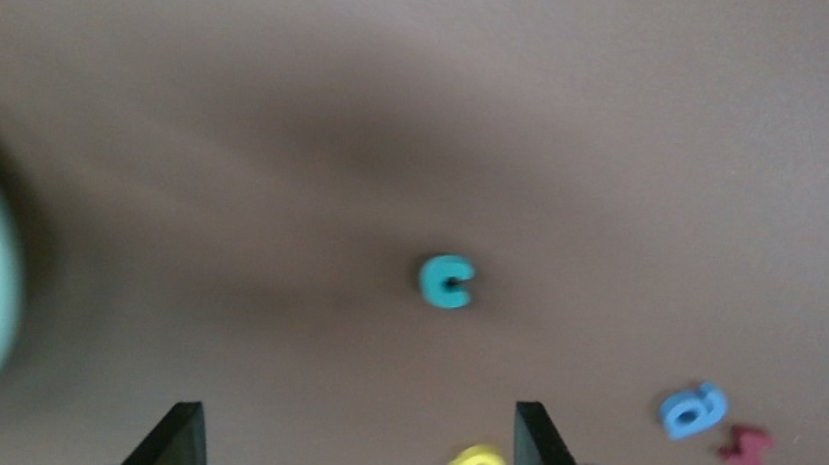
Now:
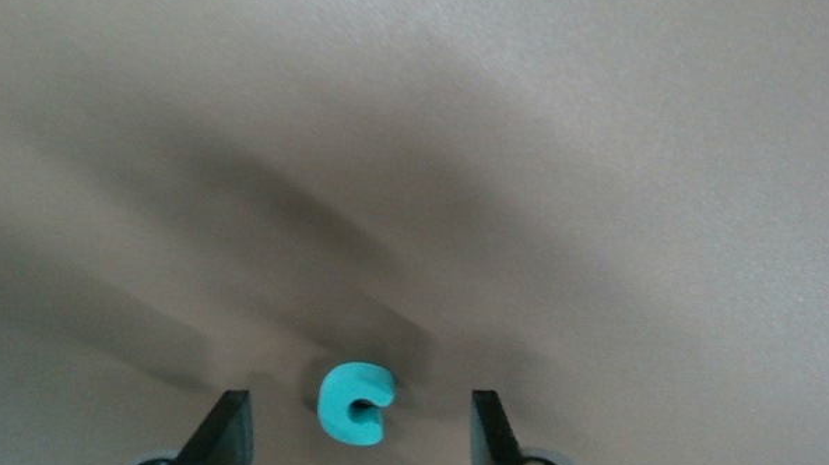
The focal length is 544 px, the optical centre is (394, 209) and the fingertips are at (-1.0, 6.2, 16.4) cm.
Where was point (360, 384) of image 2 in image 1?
[448, 268]
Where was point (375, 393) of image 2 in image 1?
[460, 272]
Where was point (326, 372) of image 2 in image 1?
[422, 262]
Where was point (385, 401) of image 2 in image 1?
[468, 276]
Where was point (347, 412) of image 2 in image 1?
[442, 287]
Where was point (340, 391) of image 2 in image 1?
[434, 274]
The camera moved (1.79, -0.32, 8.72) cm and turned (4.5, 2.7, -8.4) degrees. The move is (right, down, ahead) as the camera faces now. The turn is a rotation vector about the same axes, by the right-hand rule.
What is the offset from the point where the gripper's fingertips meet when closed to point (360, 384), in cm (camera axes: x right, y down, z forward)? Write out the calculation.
Match in image 1: (448, 268)
Lens distortion: small
Corrected for the turn = (448, 268) rotated by (-4.5, -2.7, 8.4) degrees = (410, 317)
Shift in y = 317 - 384 = -67 px
Pixels from centre = 317 - 209 = 108 px
Depth = (focal length × move down - pixels from centre × move ahead) / shift = (544 × (-0.32) - 108 × 8.72) / (-67) = (-174.08 - 941.76) / (-67) = -1115.84 / (-67) = 16.7 cm
Right of the camera = (x - centre x) × depth / focal length = (360 - 394) × 16.7 / 544 = -1.0 cm
Down from the camera = (y - centre y) × depth / focal length = (384 - 209) × 16.7 / 544 = 5.4 cm
Offset = (right, down, depth) - fingertips = (-1.0, 5.4, 16.7) - (-1.0, 6.2, 16.4) = (0.0, -0.8, 0.3) cm
Would the fingertips close on that exact spot? yes
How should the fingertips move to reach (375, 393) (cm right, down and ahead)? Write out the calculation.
Match in image 1: (460, 272)
Lens distortion: small
Corrected for the turn = (460, 272) rotated by (-4.5, -2.7, 8.4) degrees = (422, 323)
Shift in y = 323 - 393 = -70 px
Pixels from centre = 323 - 209 = 114 px
Depth = (focal length × move down - pixels from centre × move ahead) / shift = (544 × (-0.32) - 114 × 8.72) / (-70) = (-174.08 - 994.08) / (-70) = -1168.16 / (-70) = 16.7 cm
Right of the camera = (x - centre x) × depth / focal length = (375 - 394) × 16.7 / 544 = -0.6 cm
Down from the camera = (y - centre y) × depth / focal length = (393 - 209) × 16.7 / 544 = 5.6 cm
Offset = (right, down, depth) - fingertips = (-0.6, 5.6, 16.7) - (-1.0, 6.2, 16.4) = (0.4, -0.6, 0.3) cm
Would the fingertips close on that exact spot? yes
